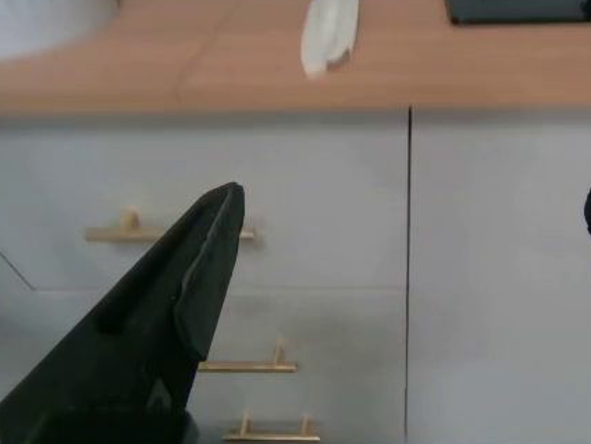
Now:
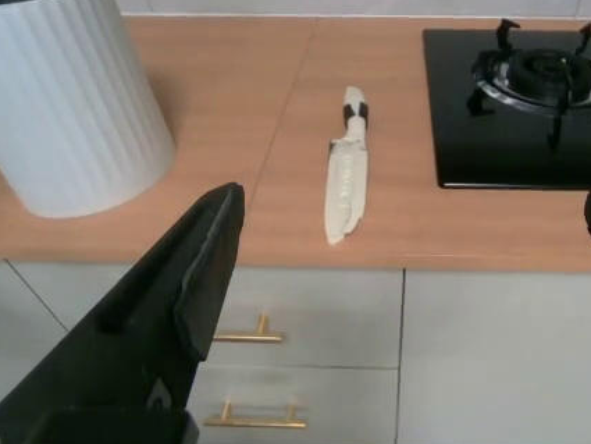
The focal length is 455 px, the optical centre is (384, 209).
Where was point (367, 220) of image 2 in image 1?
[358, 56]
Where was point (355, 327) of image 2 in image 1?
[350, 225]
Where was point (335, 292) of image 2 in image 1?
[321, 163]
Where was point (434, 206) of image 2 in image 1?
[445, 42]
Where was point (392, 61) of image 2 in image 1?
out of view
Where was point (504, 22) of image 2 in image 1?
out of view
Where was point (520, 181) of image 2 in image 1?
[555, 20]
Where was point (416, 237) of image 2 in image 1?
[423, 68]
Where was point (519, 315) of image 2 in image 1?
[558, 196]
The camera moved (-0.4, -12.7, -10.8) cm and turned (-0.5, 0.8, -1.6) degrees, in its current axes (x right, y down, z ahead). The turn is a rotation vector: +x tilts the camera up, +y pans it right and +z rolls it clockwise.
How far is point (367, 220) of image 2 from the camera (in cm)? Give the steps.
In image 1: (358, 56)
Lens distortion: small
Corrected for the turn = (358, 56) rotated by (0.5, -0.8, 1.6) degrees = (356, 51)
Disparity in y = 51 - 220 = -169 px
Pixels from centre = 51 - 209 = -158 px
Depth = (focal length * move down - pixels from centre * move ahead) / disparity = (455 * (-12.7) - (-158) * (-10.8)) / (-169) = (-5778.5 - 1706.4) / (-169) = -7484.9 / (-169) = 44.3 cm
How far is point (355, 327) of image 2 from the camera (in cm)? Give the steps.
In image 1: (350, 225)
Lens distortion: small
Corrected for the turn = (350, 225) rotated by (0.5, -0.8, 1.6) degrees = (343, 220)
Disparity in y = 220 - 327 = -107 px
Pixels from centre = 220 - 209 = 11 px
Depth = (focal length * move down - pixels from centre * move ahead) / disparity = (455 * (-12.7) - 11 * (-10.8)) / (-107) = (-5778.5 - (-118.8)) / (-107) = -5659.7 / (-107) = 52.9 cm
